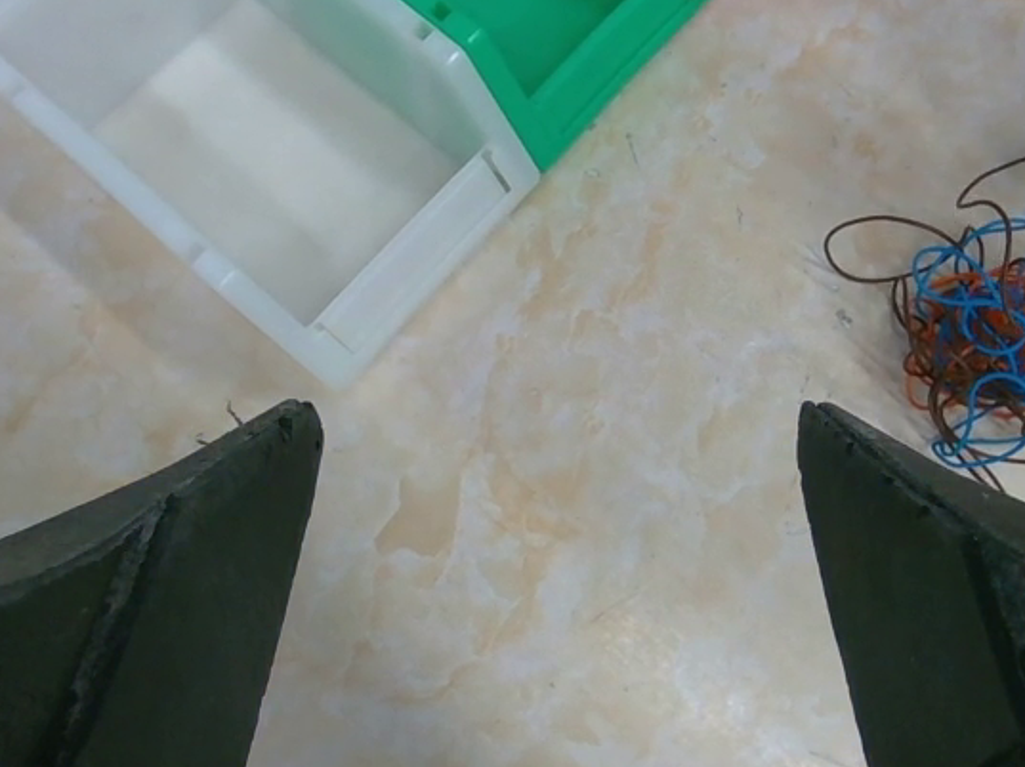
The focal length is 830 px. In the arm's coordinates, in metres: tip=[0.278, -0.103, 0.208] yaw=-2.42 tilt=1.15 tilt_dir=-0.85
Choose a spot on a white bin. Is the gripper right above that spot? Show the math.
White bin: pixel (275, 113)
Going straight down, the gripper lands at: (559, 498)
Error right in the image ≈ -0.126 m
Error up in the image ≈ 0.167 m
Image right, in the arm's axes = (cos(yaw), sin(yaw)) = (cos(-2.42), sin(-2.42)) = (-0.751, -0.661)
Image up, in the arm's axes = (-sin(yaw), cos(yaw)) = (0.661, -0.751)
Move = error right * image right + error up * image up = -0.126 * (-0.751, -0.661) + 0.167 * (0.661, -0.751) = (0.205, -0.042) m
Target = tip + move = (0.278, -0.103) + (0.205, -0.042) = (0.483, -0.145) m
Length of the move = sqrt(0.205^2 + (-0.042)^2) = 0.209 m
Lined up (within 0.02 m)? 0.209 >= 0.02, so no
